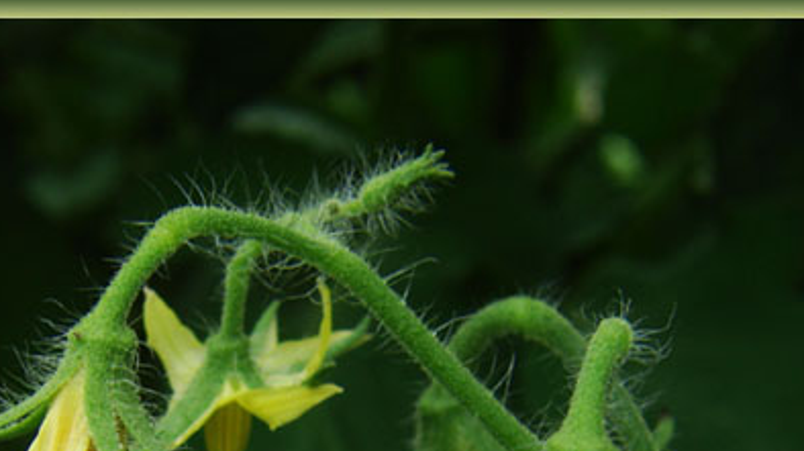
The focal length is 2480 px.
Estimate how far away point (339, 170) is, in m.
0.20
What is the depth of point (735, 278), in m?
0.18
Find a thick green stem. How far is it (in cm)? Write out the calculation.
Location: (329, 268)
Endpoints: (149, 231), (537, 439)
Size in pixels = √((537 - 149)² + (439 - 231)²) = 440 px
Real size ≈ 2.2 cm
Distance from the camera = focal length · real size / size in pixels = 2480 · 2.2 / 440 = 12.4 cm
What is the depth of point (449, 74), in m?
0.23
